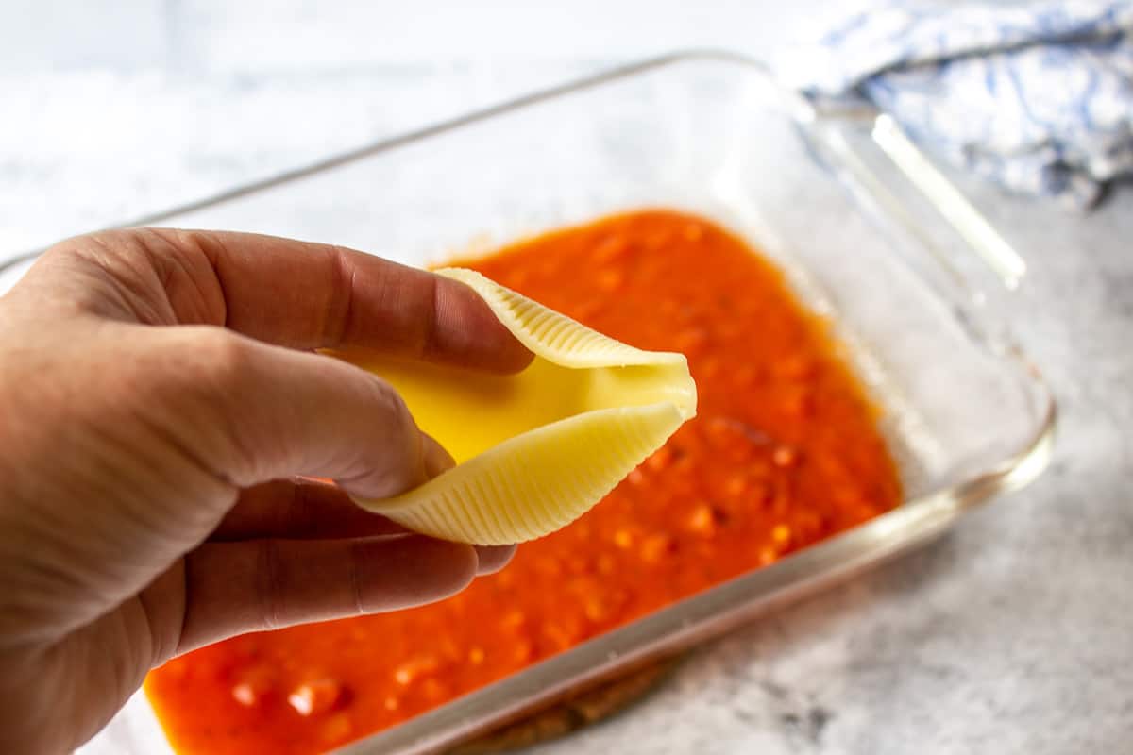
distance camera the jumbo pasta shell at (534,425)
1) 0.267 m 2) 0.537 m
1)
